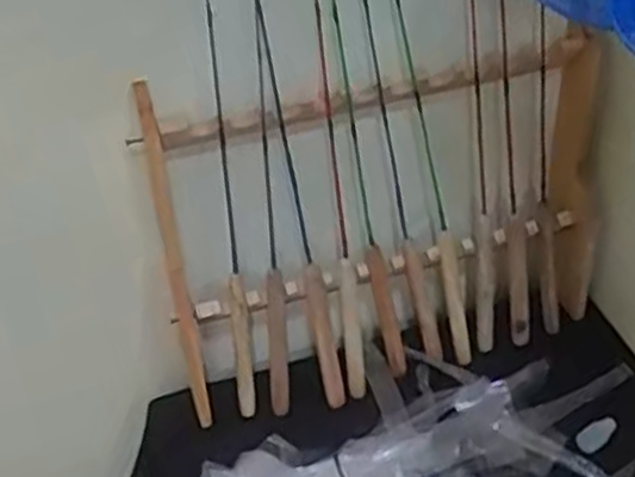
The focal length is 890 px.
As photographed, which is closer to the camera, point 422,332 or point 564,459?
point 564,459

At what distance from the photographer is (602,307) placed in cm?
102.4

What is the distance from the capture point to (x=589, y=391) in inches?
37.53

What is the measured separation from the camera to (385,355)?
999mm

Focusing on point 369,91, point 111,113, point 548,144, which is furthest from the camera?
point 548,144

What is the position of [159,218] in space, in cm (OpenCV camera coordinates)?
(-16.0, -2.0, 90.2)

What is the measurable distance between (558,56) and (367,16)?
22.2 centimetres

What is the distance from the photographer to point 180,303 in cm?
88.7

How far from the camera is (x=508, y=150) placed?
37.28 inches

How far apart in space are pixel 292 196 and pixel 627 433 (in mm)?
428

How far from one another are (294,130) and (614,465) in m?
0.467

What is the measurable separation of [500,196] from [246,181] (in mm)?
281

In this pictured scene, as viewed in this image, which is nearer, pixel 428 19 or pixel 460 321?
pixel 428 19

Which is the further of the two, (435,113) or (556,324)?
(556,324)

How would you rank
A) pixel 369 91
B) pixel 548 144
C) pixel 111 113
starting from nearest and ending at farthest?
pixel 111 113
pixel 369 91
pixel 548 144

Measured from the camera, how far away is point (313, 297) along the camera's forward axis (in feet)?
3.047

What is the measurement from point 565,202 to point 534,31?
0.207 meters

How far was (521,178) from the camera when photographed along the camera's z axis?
37.97 inches

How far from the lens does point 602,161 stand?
964mm

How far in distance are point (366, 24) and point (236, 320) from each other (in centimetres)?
32.3

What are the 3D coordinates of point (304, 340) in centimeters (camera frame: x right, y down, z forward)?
(-1.5, 12.1, 105.5)

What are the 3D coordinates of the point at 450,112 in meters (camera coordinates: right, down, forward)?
(0.138, -0.130, 0.909)

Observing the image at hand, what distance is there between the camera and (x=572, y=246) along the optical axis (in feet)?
3.291
